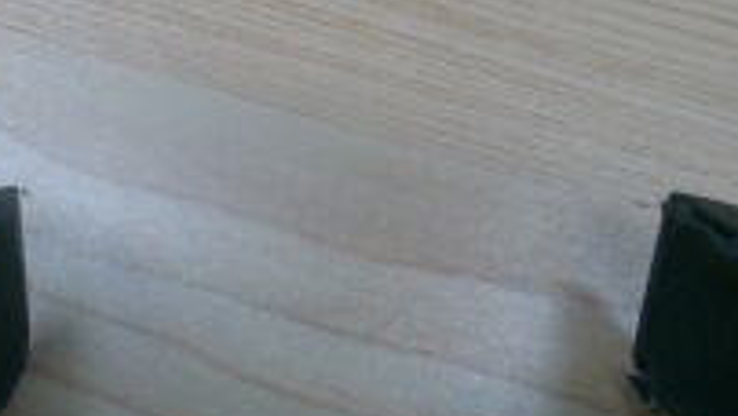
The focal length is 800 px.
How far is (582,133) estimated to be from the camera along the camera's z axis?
12.6cm

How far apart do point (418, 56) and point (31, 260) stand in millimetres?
67

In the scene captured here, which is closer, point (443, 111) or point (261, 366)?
point (261, 366)

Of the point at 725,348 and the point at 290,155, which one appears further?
the point at 290,155

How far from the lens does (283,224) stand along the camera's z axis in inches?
4.42

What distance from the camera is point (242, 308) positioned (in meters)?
0.106

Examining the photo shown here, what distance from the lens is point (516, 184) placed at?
0.395 ft

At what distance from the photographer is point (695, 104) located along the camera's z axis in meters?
0.132

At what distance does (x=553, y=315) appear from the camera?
0.111m

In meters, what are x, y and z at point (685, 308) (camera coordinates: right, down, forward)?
(0.033, 0.011, 0.089)

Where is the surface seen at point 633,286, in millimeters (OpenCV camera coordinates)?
(36, 11, 115)

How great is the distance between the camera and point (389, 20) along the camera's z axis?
0.432 feet

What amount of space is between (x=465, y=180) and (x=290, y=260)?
0.095ft

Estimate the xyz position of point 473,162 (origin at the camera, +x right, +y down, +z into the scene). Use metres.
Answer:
(0.015, -0.007, 0.121)

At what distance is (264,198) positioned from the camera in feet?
0.373

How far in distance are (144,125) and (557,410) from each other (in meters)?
0.070

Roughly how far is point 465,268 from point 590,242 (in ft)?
0.061

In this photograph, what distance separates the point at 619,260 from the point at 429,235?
27 mm

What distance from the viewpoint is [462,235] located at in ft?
0.378

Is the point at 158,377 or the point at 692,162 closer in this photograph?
the point at 158,377

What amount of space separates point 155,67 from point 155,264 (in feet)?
0.111
